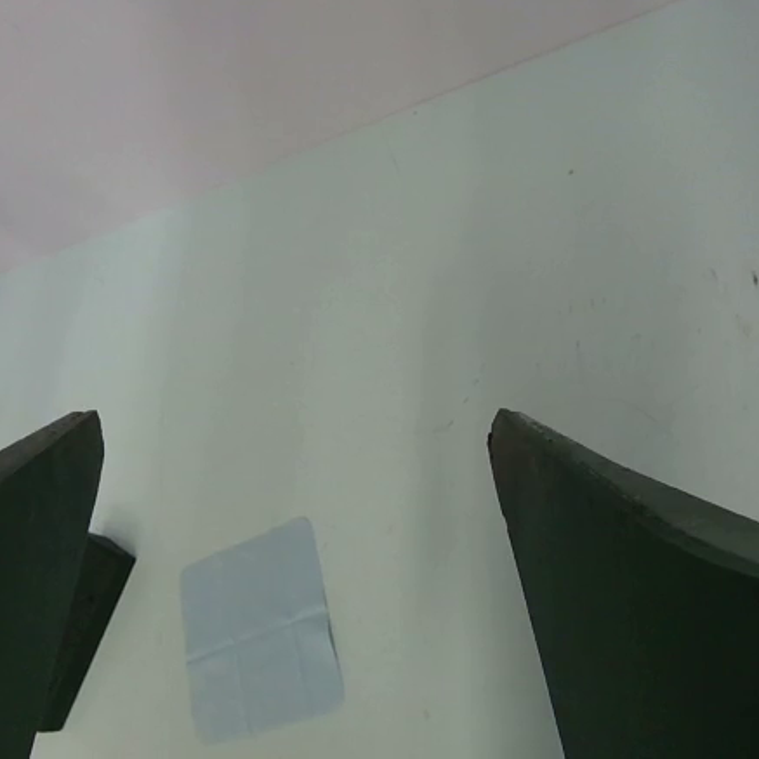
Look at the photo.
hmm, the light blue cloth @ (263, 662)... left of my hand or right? left
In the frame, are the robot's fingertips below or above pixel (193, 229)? below
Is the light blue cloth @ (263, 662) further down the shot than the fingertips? yes
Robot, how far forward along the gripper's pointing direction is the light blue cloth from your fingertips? 0.053 metres
